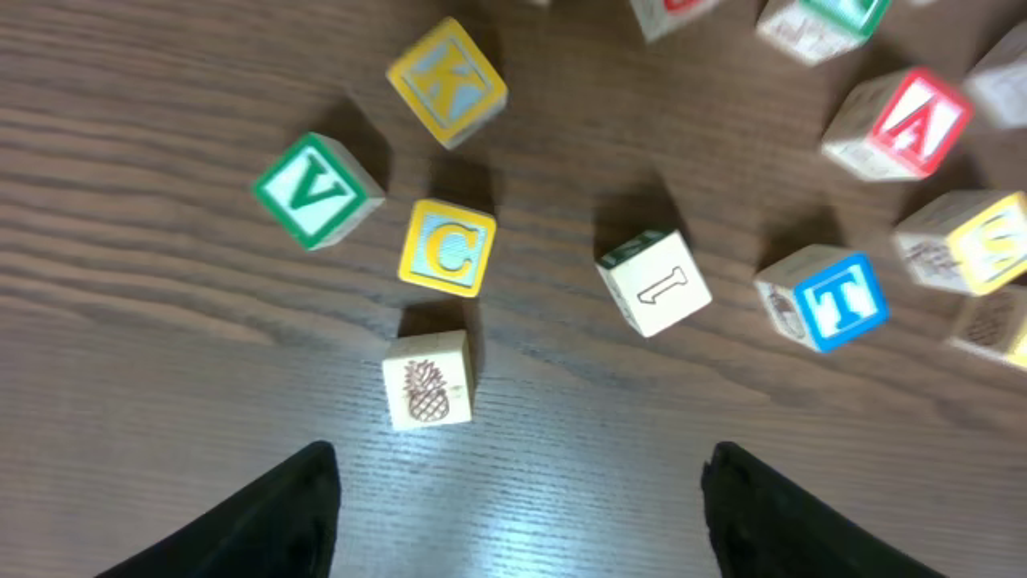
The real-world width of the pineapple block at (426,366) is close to 3.2 cm.
